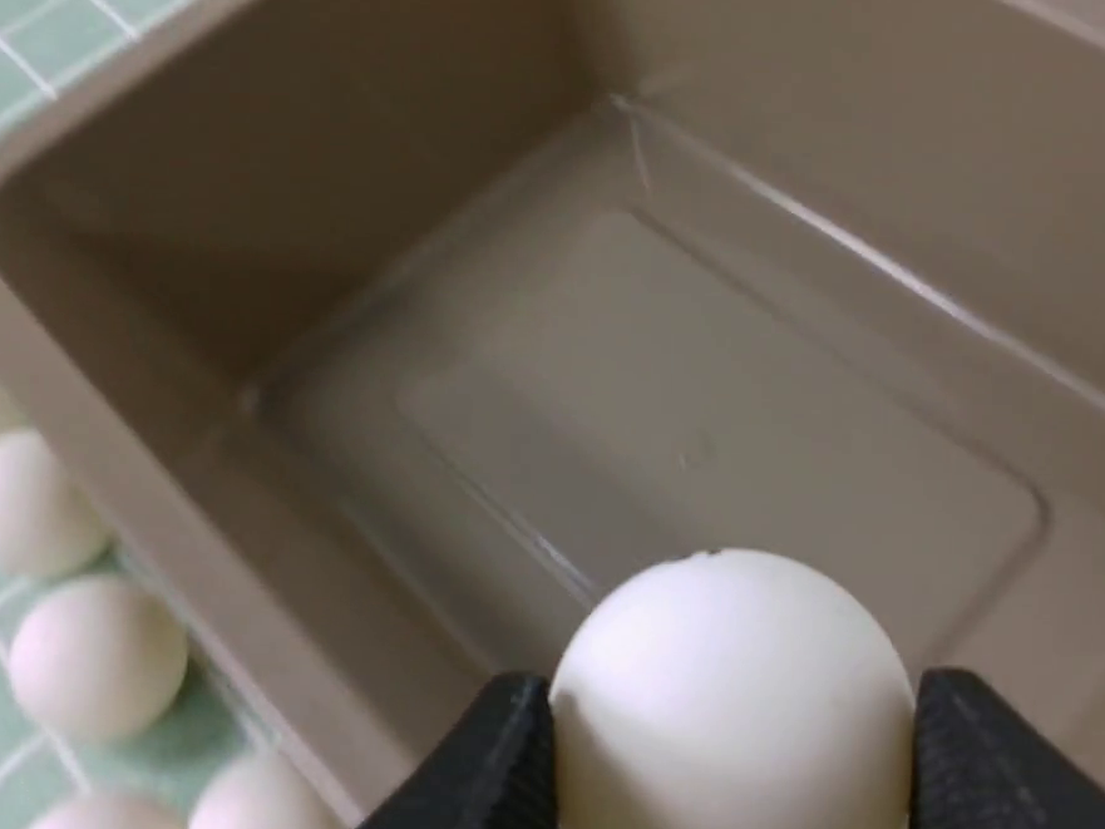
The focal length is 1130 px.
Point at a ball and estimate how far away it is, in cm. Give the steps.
Pixel: (99, 642)
Edges: (30, 611), (164, 710)
Apparent span = √((164 − 30)² + (710 − 611)²) = 167 px
True span ≈ 4.1 cm
Depth = focal length × true span / apparent span = 1130 × 4.1 / 167 = 27.7 cm
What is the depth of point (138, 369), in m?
0.296
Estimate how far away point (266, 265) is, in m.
0.357
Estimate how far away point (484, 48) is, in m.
0.372
